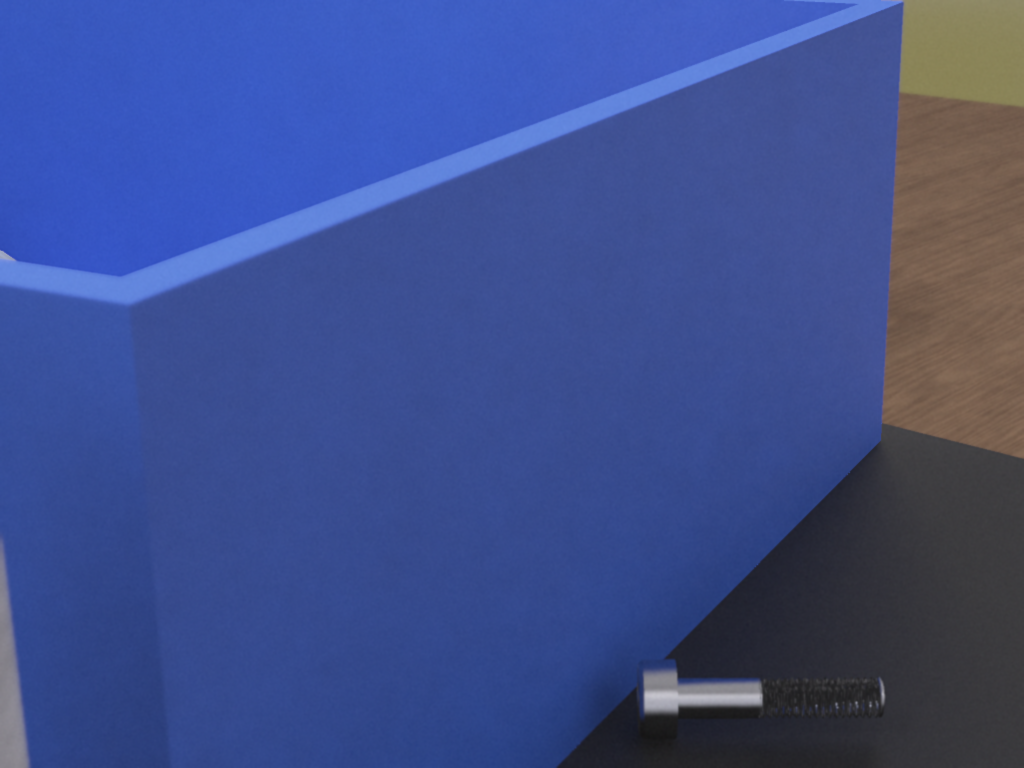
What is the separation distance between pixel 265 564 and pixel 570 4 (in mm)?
286

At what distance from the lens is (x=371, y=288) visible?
10.31 inches

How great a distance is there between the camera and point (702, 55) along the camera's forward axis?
1.589 ft

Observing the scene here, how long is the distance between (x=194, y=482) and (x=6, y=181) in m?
0.42

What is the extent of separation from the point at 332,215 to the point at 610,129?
0.08 m

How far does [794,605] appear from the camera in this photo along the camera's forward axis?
406mm

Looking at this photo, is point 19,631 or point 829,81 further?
point 829,81

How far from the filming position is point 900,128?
4.83 m

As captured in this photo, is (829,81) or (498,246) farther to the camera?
(829,81)

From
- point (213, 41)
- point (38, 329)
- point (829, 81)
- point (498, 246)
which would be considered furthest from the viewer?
point (213, 41)

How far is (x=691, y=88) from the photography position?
1.156ft

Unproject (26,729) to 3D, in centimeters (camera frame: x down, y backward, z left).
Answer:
(4.7, -24.8, 6.7)

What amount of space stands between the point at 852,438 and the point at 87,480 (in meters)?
0.29

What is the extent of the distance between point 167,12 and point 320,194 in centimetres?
7.6

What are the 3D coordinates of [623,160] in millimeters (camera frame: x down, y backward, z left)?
(-41, -330, -20)

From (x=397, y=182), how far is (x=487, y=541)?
0.07 m

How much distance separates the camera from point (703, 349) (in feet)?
1.24

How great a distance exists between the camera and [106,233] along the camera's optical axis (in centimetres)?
60.8

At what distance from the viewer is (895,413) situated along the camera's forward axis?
9.037 ft

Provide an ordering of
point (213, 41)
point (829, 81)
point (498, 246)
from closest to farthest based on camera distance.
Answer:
point (498, 246) → point (829, 81) → point (213, 41)

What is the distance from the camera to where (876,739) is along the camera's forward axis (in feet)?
1.15

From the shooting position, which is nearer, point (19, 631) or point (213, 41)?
point (19, 631)

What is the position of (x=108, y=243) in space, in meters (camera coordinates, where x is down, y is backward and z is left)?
(-0.047, -0.609, 0.136)
